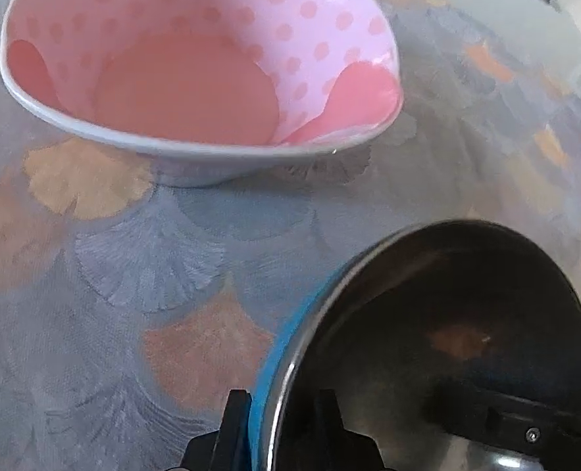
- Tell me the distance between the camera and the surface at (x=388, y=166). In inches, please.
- 7.6 in
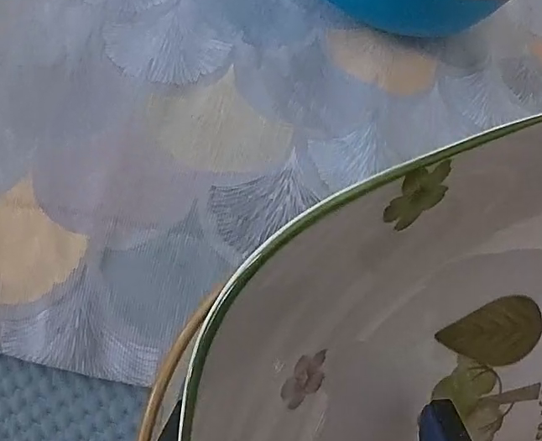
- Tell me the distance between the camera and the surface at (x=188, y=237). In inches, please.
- 6.9 in
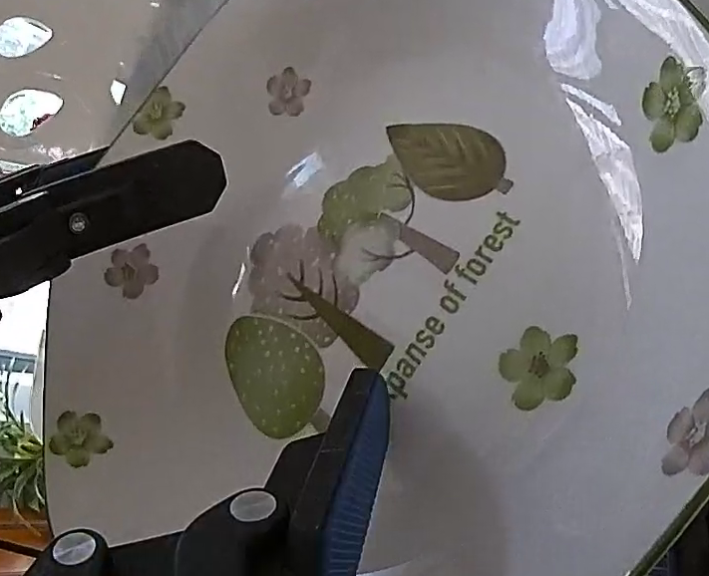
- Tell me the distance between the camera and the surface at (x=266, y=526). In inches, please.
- 3.2 in
